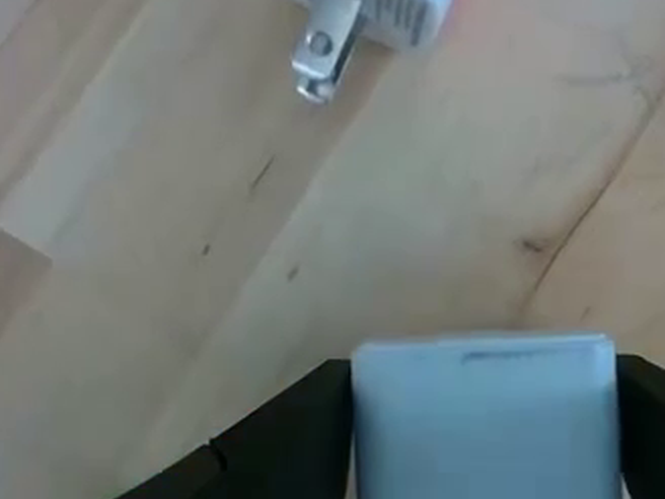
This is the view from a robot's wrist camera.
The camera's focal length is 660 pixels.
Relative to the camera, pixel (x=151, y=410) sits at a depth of 12.2 centimetres.
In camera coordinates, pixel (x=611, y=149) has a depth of 11.6 centimetres.
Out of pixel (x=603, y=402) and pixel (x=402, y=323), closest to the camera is pixel (x=603, y=402).
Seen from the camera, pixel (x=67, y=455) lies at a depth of 12.4 centimetres.
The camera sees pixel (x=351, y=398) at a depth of 9.9 centimetres.
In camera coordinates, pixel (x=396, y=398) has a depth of 9.0 centimetres.
